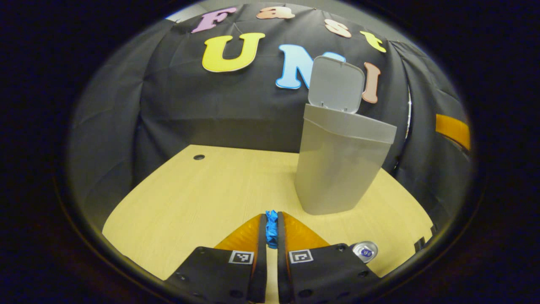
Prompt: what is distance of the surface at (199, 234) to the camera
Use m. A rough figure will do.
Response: Roughly 0.25m from the viewpoint.

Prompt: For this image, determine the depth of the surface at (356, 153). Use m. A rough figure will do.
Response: The surface at (356, 153) sits about 0.25m away.

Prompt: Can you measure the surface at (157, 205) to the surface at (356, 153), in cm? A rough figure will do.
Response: The distance is about 58cm.

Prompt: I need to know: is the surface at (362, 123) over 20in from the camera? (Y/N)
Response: N

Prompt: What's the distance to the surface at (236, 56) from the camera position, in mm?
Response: It's 554mm away.

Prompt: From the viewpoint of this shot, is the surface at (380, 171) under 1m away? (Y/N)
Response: Y

